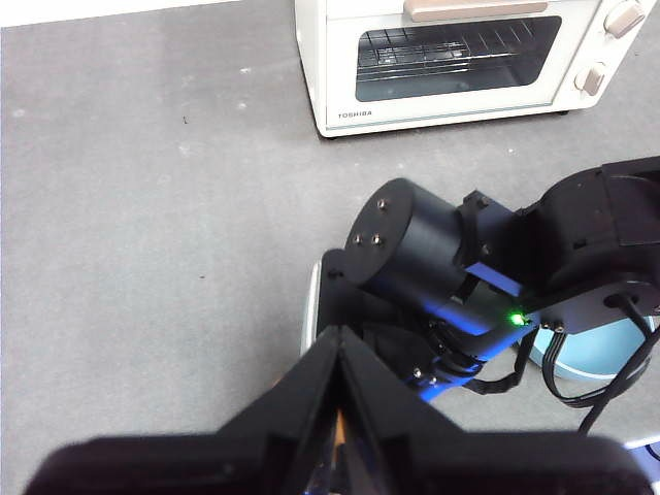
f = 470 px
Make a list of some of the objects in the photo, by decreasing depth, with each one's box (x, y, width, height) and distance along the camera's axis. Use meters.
1. white toaster oven: [295, 0, 360, 137], 0.496 m
2. light blue bowl: [530, 320, 114, 62], 0.433 m

